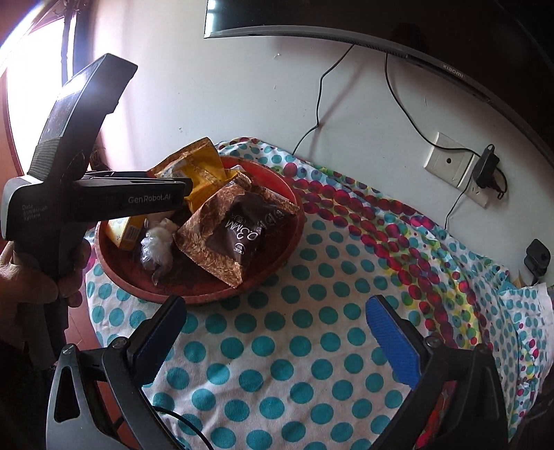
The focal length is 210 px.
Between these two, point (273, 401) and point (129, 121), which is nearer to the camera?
point (273, 401)

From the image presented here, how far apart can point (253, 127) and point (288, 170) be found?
173 millimetres

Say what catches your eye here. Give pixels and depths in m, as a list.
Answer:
- tabletop [311,346]: 0.211 m

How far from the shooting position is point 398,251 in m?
0.331

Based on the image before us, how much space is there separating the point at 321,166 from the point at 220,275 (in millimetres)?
345

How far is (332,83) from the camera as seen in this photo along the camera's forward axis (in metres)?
0.342

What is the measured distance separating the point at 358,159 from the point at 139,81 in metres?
0.952

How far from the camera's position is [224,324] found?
8.56 inches

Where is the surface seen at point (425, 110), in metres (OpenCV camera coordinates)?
(0.277, -0.233, 0.274)

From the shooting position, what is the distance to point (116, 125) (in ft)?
2.991

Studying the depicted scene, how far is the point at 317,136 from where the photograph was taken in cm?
43.5

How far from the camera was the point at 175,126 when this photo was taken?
0.654m

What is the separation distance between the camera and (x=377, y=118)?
1.117 ft

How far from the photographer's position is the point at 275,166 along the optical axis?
0.462 metres

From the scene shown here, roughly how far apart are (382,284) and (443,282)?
0.145 meters

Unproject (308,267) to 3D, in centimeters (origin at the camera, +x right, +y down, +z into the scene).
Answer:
(4.4, 4.4, 28.9)

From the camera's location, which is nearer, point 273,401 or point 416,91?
point 273,401

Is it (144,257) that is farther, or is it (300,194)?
(300,194)
